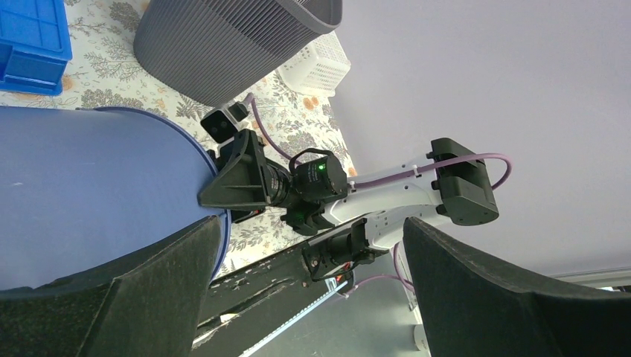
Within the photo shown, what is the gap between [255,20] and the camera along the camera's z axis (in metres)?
0.45

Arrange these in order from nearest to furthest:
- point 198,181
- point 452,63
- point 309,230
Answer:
point 198,181 → point 309,230 → point 452,63

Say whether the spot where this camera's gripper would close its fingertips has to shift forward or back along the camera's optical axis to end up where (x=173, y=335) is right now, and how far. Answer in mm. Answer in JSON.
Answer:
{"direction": "back", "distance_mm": 47}

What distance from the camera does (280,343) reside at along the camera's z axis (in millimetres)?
576

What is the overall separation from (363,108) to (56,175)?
2.936 feet

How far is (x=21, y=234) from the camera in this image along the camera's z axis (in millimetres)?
173

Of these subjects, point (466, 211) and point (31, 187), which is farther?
point (466, 211)

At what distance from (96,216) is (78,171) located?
3.2 centimetres

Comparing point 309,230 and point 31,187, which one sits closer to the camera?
point 31,187

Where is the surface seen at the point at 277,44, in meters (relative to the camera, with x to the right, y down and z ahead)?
(-0.063, -0.216, 0.498)

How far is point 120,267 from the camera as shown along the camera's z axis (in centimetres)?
8.7

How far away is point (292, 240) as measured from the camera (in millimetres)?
685

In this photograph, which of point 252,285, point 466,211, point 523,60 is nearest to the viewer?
point 466,211

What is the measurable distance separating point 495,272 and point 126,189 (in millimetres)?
243

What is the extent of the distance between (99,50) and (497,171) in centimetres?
89.3

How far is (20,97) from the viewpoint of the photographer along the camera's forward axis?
1.358 ft

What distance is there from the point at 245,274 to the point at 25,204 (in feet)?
1.40

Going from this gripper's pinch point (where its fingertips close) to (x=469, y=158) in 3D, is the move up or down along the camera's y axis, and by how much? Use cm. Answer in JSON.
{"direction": "up", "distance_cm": 5.2}

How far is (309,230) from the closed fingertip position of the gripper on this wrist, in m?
0.36

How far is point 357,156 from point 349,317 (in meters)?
0.50

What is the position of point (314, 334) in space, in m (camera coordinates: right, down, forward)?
(-0.006, 0.307, 0.641)

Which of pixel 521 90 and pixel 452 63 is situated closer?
pixel 521 90

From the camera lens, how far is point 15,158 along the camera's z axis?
0.593 feet

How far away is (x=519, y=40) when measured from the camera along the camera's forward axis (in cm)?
74.4

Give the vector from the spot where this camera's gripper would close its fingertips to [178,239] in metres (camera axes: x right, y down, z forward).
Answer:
(-0.046, 0.001, -0.038)

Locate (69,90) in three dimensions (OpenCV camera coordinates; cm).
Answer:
(-36.1, -13.3, 46.0)

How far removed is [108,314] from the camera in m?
0.07
